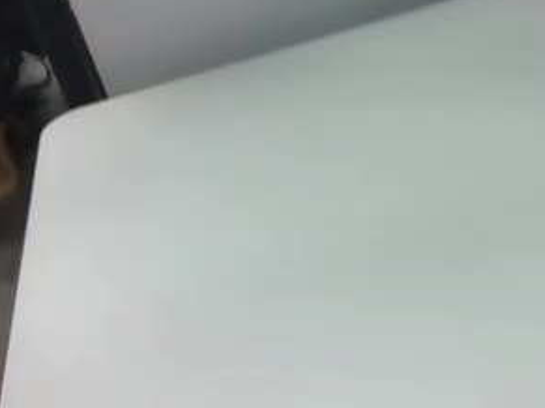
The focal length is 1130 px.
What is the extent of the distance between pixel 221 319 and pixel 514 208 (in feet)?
0.465

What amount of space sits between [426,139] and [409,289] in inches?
5.17

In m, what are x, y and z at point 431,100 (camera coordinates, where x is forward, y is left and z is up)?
(0.628, -0.089, 0.058)

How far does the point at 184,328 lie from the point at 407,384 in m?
0.120

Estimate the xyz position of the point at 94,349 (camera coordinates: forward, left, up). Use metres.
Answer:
(0.516, 0.079, -0.065)

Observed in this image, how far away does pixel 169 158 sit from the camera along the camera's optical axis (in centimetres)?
66.0

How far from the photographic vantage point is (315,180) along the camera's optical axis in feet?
1.932

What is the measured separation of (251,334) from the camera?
491mm

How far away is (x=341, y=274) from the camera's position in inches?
20.00

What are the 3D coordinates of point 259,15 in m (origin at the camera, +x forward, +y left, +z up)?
(0.783, 0.009, 0.129)

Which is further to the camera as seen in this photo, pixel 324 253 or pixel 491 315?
pixel 324 253

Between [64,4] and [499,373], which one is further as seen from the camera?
[64,4]

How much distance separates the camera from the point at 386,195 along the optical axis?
555 millimetres

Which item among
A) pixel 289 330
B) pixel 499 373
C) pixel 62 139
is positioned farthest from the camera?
pixel 62 139

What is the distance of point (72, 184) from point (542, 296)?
0.313 metres

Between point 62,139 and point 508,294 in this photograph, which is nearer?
point 508,294

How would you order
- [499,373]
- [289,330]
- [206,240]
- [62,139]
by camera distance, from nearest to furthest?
[499,373] → [289,330] → [206,240] → [62,139]

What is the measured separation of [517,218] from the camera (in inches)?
19.85

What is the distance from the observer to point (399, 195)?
55.1 cm

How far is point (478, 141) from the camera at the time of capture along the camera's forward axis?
1.882 ft

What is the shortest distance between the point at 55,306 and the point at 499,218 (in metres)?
0.216

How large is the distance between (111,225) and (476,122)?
201 millimetres

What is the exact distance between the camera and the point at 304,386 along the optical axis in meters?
0.449
